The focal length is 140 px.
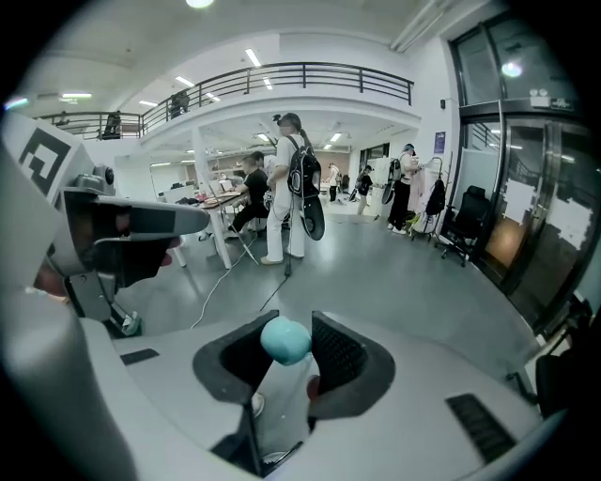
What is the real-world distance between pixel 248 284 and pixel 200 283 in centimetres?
54.9

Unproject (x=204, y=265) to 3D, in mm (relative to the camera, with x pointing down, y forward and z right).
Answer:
(318, 1576, -1214)

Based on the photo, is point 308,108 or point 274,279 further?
point 308,108

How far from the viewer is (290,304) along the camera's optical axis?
1156mm

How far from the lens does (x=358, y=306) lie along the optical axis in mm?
1136

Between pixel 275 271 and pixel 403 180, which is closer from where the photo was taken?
pixel 275 271

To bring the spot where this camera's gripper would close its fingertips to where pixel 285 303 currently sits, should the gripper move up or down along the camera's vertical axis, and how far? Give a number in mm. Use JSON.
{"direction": "down", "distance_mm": 499}

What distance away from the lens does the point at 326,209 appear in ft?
12.912

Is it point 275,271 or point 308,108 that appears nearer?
point 275,271

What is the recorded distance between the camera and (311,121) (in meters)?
2.959

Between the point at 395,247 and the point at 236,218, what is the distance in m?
2.596

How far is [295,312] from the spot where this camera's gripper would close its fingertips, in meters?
1.125

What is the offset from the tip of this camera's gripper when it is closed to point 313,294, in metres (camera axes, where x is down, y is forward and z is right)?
(0.453, 1.162, 0.123)

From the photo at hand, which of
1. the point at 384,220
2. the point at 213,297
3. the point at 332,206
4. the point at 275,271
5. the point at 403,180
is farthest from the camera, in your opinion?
the point at 332,206

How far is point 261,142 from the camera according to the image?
4571 mm

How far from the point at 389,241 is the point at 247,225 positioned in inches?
101.33

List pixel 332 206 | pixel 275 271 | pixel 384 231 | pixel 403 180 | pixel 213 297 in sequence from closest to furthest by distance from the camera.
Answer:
pixel 213 297 → pixel 275 271 → pixel 403 180 → pixel 384 231 → pixel 332 206

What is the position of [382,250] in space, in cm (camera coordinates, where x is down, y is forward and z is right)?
(15.5, 197.8, 124.3)

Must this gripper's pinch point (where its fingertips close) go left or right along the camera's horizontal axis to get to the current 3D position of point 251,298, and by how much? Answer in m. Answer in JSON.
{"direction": "left", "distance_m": 0.442}

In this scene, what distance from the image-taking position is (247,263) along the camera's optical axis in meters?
1.652

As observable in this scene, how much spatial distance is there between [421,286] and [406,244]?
42.11 inches

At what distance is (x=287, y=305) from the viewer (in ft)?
3.773

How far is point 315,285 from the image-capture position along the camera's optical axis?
137.7cm

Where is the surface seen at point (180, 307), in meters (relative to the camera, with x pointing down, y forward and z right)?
(0.624, 1.006, -1.106)

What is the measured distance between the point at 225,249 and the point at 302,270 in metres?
0.888

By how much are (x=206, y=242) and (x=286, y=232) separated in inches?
49.75

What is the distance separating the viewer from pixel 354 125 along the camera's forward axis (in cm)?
307.9
